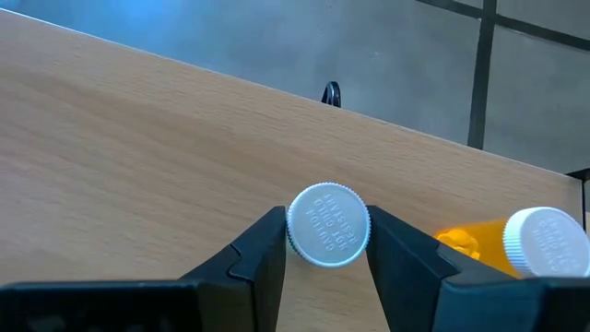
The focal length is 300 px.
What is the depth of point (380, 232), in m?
0.090
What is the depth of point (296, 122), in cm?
17.1
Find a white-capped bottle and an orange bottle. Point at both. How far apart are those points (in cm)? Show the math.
White-capped bottle: at (329, 224), depth ≈ 9.2 cm
Orange bottle: at (516, 242), depth ≈ 9.9 cm
Offset across the image ≈ 6.4 cm
Depth offset = 9.9 − 9.2 = 0.7 cm
Total distance = √(offset across the image² + depth offset²) = √(6.4² + 0.7²) = 6.4 cm
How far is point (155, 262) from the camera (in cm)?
14.3
